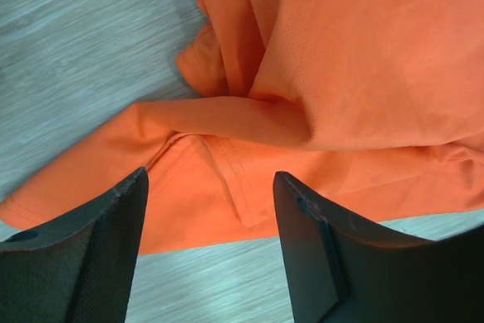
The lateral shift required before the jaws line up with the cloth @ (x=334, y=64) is 0.06 metres right.
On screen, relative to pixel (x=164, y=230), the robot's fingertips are higher.
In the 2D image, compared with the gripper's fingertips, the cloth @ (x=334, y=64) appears higher.
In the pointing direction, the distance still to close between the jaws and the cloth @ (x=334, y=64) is 0.05 metres.
